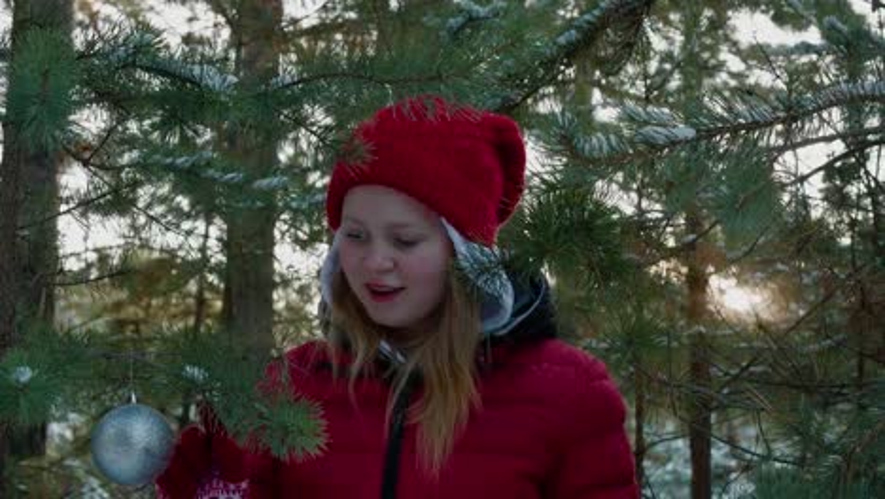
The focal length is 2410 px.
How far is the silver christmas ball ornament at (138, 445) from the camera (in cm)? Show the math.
Edges: (91, 441), (175, 441)
Physical size ≈ 8.3 cm
Apparent size = 175 − 91 = 84 px
Depth = focal length × physical size ÷ apparent size = 2410 × 8.3 ÷ 84 = 238.1 cm
